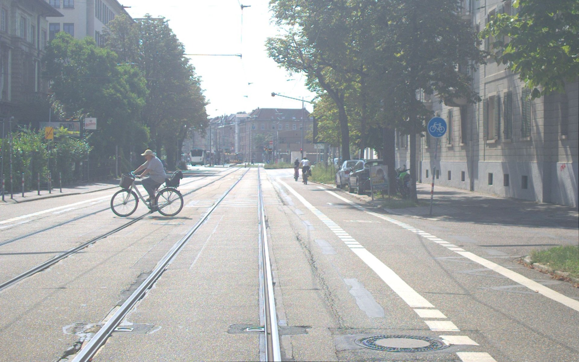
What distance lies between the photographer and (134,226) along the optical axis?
22.7 meters

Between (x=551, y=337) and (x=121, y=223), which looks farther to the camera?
(x=121, y=223)

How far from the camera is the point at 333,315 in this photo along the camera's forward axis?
10.1 m

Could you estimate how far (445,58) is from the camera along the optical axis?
33533 millimetres

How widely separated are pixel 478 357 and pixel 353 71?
3246 centimetres

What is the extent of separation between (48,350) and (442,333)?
3440 mm

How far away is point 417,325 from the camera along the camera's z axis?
378 inches

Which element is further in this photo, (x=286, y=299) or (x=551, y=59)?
(x=551, y=59)

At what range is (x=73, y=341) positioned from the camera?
338 inches

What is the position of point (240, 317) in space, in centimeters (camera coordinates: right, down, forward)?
(-45, 133, 985)

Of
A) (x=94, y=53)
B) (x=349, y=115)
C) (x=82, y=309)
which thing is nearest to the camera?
(x=82, y=309)

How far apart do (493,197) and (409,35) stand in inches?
341

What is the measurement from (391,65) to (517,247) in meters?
15.4

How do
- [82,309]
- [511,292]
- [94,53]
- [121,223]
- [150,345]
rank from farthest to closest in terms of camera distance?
[94,53] → [121,223] → [511,292] → [82,309] → [150,345]

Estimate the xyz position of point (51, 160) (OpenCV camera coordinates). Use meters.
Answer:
(-11.78, -0.81, 51.64)

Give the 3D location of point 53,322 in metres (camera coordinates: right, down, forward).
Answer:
(-2.11, 1.30, 9.33)

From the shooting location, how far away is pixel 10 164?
43067mm

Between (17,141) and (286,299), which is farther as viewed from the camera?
(17,141)

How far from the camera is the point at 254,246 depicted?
695 inches

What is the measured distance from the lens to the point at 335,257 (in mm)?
16012

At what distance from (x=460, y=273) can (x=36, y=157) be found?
121 ft

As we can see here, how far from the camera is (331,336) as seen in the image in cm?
891

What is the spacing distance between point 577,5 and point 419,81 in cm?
1780
